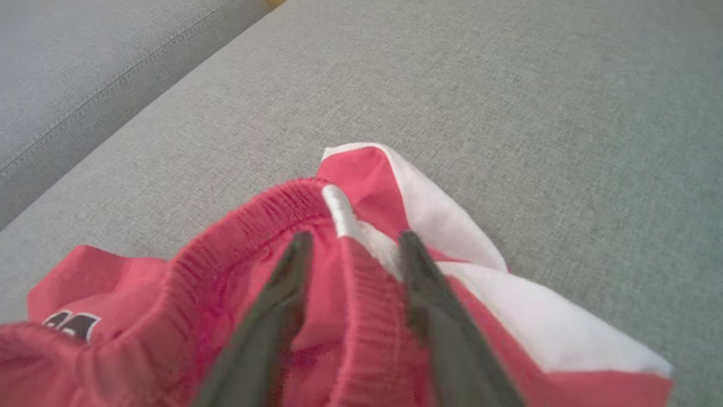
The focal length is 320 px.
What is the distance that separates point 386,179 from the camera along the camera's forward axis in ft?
0.437

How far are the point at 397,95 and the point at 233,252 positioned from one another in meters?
0.148

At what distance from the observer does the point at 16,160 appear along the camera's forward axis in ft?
1.104

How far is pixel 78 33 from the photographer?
41.8 centimetres

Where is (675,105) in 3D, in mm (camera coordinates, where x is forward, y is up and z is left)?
(193, 60, -191)

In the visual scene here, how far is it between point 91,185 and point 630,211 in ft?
1.085

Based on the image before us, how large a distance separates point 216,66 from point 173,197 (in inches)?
6.05

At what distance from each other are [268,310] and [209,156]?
160 millimetres

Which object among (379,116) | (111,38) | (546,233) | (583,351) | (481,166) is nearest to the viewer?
(583,351)

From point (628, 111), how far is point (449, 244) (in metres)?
0.155

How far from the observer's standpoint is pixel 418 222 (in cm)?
13.1

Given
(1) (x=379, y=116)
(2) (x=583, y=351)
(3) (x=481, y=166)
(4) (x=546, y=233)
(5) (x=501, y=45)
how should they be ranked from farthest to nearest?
(5) (x=501, y=45) > (1) (x=379, y=116) > (3) (x=481, y=166) > (4) (x=546, y=233) > (2) (x=583, y=351)

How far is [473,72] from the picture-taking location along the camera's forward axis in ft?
0.717

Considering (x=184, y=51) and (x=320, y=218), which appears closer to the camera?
(x=320, y=218)

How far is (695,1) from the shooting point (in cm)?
25.2

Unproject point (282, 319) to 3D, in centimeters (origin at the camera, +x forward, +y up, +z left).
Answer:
(7.5, -2.8, 1.9)

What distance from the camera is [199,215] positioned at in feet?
0.588

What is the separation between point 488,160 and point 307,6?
26.0 centimetres

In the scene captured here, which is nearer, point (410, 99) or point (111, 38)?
point (410, 99)

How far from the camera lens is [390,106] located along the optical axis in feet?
0.681

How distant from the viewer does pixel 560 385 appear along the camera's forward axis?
0.087m

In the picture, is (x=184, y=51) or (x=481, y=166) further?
(x=184, y=51)

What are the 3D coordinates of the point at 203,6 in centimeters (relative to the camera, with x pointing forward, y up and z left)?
(45.3, 27.9, 22.3)
